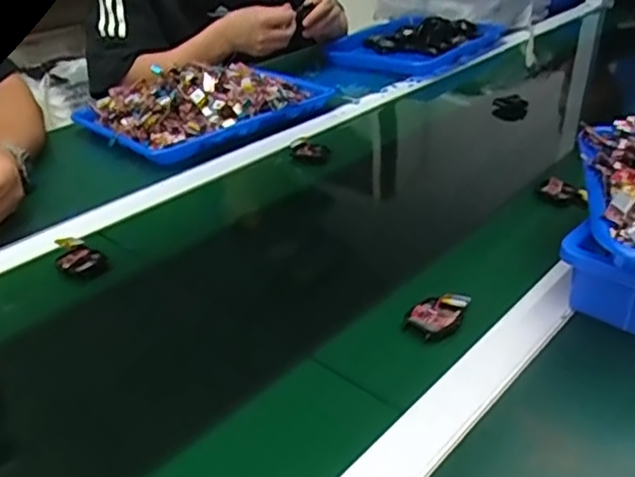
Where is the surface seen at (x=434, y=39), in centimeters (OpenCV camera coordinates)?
(22.2, -37.8, 121.3)

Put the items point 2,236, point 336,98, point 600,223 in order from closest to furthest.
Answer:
point 600,223, point 2,236, point 336,98

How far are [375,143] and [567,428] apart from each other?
205.9 cm

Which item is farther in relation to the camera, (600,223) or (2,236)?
(2,236)

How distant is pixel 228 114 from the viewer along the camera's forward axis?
88.6 centimetres

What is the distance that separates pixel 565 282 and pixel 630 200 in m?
0.095

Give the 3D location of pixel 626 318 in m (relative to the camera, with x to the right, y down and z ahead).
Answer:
(0.240, 0.062, 0.496)

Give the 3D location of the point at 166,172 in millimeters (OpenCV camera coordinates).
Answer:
(-195, -85, 825)

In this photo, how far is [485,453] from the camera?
15.97 inches

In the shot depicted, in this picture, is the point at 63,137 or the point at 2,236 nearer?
the point at 2,236

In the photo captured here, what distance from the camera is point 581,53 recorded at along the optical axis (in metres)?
1.781

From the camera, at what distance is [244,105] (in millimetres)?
898

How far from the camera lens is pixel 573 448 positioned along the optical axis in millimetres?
420

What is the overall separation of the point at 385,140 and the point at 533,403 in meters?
2.037

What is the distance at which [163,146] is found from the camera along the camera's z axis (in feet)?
2.704

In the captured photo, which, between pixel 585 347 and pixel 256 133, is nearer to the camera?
pixel 585 347

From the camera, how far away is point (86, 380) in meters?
1.284

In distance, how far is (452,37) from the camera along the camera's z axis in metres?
1.220

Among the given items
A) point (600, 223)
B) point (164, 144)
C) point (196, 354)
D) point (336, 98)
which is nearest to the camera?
point (600, 223)

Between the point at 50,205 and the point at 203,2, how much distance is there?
2.129 feet

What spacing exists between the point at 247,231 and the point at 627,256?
46.30 inches

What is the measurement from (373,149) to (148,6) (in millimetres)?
1410

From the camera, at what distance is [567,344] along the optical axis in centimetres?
51.6
